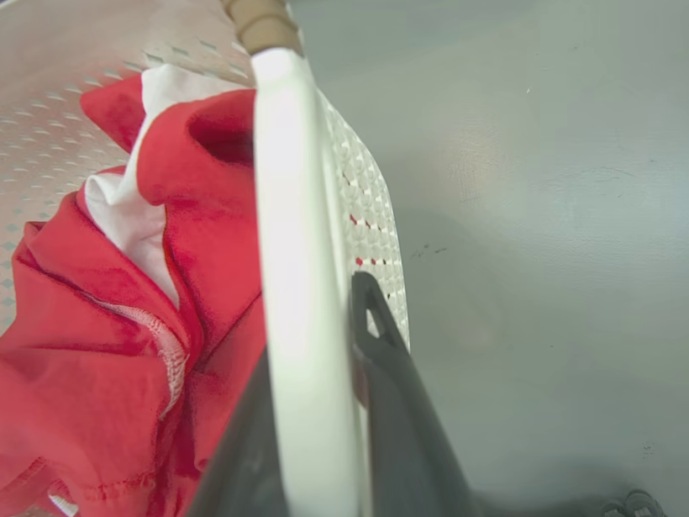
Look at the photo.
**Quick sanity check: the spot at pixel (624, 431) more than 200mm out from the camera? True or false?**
true

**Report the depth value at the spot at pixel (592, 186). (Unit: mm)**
Looks like 339mm.

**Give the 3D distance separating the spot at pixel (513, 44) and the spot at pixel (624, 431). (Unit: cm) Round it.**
Somewhere around 33cm.

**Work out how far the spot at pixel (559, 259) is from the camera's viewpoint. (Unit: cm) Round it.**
It's 35cm away.

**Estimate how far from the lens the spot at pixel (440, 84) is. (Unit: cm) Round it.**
The spot at pixel (440, 84) sits about 36cm away.

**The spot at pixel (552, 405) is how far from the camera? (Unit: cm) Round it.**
About 35cm from the camera.

